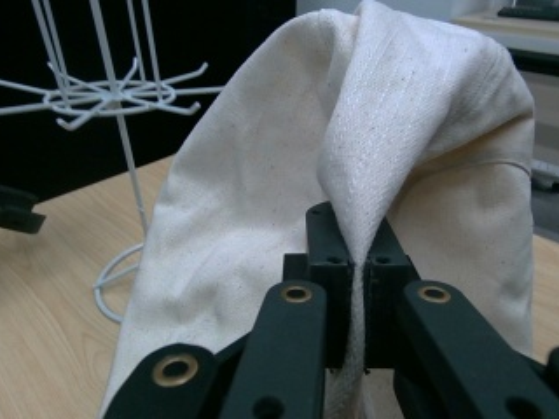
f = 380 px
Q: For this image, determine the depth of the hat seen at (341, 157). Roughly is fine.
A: 10 centimeters.
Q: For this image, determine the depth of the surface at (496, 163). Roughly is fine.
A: 14 centimeters.
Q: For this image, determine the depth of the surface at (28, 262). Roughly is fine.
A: 47 centimeters.
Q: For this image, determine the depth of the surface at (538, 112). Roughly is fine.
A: 123 centimeters.
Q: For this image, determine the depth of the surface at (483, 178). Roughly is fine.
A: 14 centimeters.
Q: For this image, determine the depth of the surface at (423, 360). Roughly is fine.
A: 6 centimeters.
